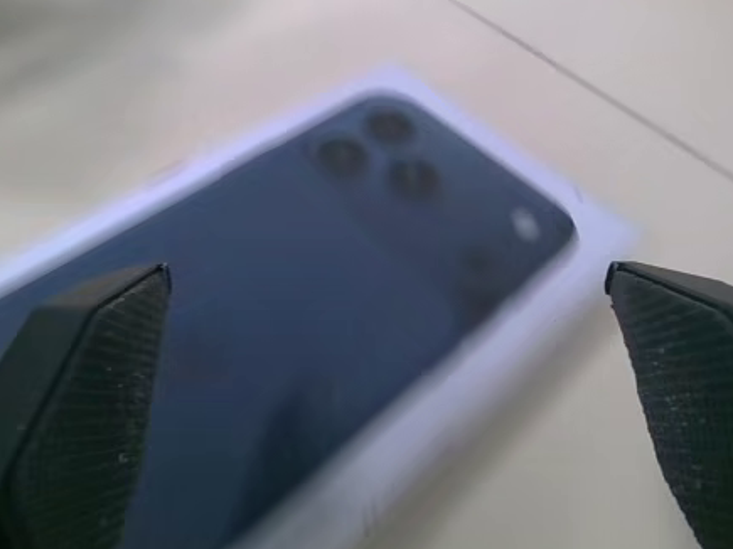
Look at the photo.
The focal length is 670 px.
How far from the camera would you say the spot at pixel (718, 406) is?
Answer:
That's 7.7 cm.
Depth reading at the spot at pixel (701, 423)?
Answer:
Around 8.1 cm.
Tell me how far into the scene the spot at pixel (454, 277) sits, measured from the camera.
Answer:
Approximately 16.7 cm.
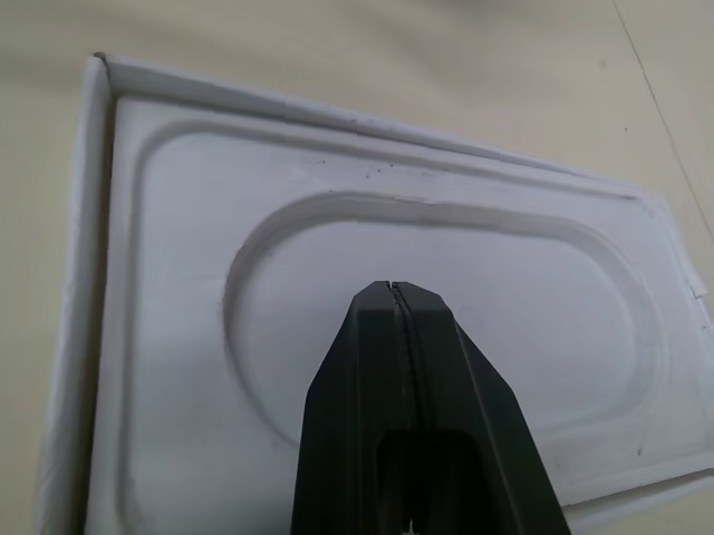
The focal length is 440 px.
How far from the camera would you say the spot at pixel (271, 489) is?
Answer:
That's 7.6 cm.
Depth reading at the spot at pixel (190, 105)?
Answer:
Around 10.3 cm.
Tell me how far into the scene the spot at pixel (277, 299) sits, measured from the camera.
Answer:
Approximately 9.6 cm.
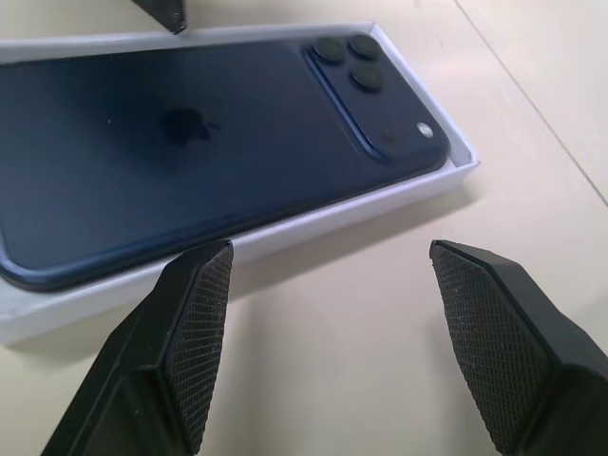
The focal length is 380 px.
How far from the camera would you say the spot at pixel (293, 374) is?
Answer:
That's 11.8 cm.
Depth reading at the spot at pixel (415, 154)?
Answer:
Around 15.7 cm.
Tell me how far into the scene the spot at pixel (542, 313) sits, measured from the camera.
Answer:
Approximately 6.4 cm.
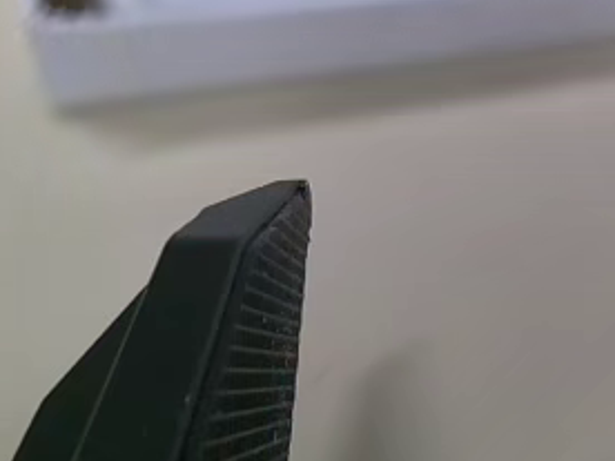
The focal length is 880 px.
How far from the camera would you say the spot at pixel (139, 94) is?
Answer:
That's 16.0 cm.
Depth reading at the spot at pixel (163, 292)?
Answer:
Around 7.3 cm.
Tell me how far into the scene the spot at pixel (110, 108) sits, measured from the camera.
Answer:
Approximately 15.8 cm.
